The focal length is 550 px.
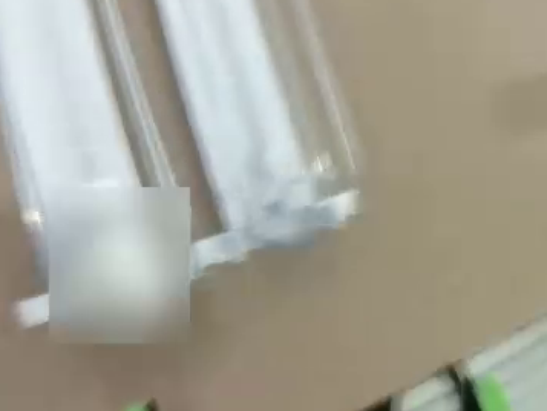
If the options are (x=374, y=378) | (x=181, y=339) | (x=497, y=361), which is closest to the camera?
(x=181, y=339)

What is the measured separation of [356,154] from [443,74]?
0.115 m

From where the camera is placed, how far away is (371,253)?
1.371 feet

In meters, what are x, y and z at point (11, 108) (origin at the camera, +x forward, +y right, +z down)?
(0.334, -0.172, -0.066)

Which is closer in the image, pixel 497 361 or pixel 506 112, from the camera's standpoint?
pixel 506 112

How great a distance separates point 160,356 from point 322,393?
0.415 feet

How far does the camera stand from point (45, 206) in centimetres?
33.9

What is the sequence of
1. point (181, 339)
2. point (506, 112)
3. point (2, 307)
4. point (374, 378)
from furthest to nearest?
point (506, 112) > point (374, 378) > point (181, 339) > point (2, 307)

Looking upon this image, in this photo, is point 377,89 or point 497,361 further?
point 497,361

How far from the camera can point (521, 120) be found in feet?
1.569

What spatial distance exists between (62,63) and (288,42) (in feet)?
0.541

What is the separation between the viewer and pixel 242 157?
1.249ft

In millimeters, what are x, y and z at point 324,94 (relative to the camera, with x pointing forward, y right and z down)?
(412, 38, -84)

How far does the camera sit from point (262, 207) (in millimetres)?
381

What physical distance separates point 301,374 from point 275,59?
0.234 m

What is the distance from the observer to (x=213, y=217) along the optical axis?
1.233ft

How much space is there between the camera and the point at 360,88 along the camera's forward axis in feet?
1.387

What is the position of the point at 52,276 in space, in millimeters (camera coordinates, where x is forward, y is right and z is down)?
(341, -145, 44)

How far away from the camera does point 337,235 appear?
40.9 centimetres

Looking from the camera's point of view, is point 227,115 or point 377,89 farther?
point 377,89

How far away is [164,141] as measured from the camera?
0.368 m

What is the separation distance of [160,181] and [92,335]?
0.112 m

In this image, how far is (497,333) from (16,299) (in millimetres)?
392
